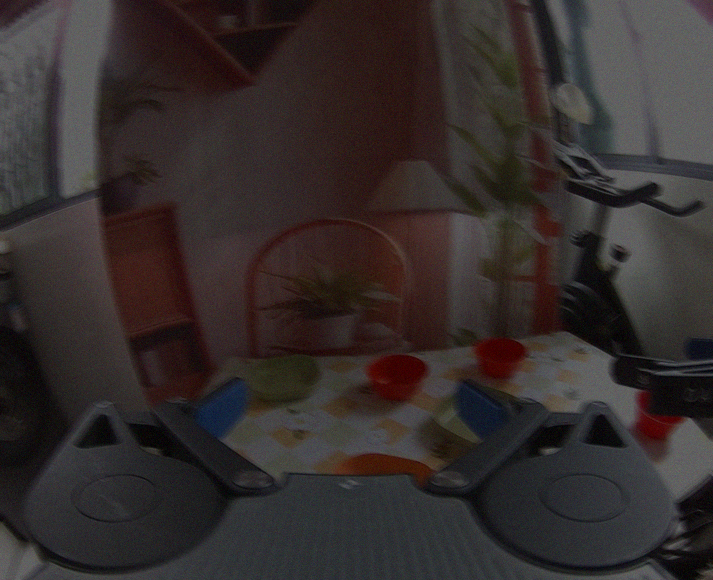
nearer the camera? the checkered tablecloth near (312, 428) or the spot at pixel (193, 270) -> That's the checkered tablecloth near (312, 428).
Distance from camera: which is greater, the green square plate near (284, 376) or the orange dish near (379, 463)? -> The green square plate is more distant.
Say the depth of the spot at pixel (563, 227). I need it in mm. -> That's 1206 millimeters.
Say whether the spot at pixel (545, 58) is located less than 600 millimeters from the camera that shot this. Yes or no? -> No.
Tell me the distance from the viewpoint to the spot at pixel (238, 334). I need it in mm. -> 825 millimeters or so.
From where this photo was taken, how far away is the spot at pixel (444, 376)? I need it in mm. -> Depth: 670 millimeters.
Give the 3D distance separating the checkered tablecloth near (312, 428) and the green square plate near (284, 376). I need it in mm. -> Best guess: 190 millimeters.
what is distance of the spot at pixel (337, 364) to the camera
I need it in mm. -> 759 millimeters.
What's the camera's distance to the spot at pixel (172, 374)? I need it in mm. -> Roughly 800 millimeters from the viewpoint.
